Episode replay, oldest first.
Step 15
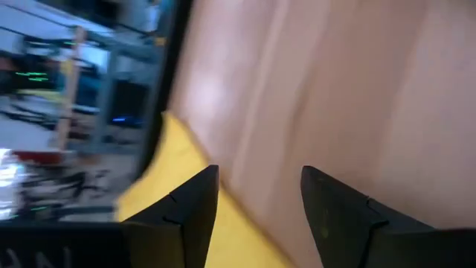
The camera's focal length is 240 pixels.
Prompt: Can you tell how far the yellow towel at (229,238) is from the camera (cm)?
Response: 16.8 centimeters

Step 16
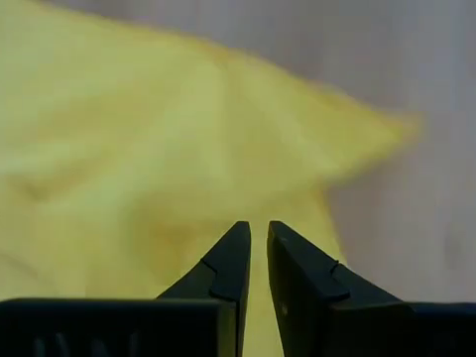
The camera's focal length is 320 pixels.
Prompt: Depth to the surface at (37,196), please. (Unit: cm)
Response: 20.8 centimeters

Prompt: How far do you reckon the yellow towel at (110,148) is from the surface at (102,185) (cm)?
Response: 2.5 centimeters

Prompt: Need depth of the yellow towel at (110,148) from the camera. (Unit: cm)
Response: 21.4 centimeters

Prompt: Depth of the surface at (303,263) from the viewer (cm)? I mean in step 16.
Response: 7.4 centimeters

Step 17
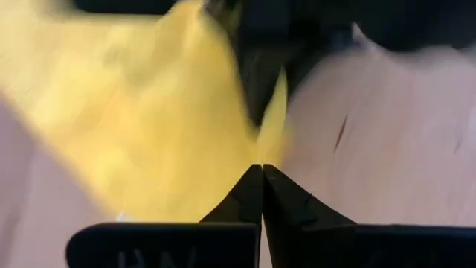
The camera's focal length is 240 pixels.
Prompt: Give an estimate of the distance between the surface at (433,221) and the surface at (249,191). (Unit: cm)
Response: 18.3 centimeters

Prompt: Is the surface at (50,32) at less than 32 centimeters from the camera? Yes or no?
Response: Yes

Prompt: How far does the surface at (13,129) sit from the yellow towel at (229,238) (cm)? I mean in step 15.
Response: 339.2 centimeters

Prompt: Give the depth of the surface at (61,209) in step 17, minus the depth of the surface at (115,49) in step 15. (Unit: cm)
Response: -241.5 centimeters

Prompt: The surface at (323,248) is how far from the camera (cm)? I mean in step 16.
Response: 20.8 centimeters

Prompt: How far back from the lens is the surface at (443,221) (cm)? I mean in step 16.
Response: 21.2 centimeters

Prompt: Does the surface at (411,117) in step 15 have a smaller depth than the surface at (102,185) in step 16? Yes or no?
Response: Yes

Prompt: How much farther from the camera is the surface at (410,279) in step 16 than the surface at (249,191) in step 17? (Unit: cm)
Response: 12.7 centimeters

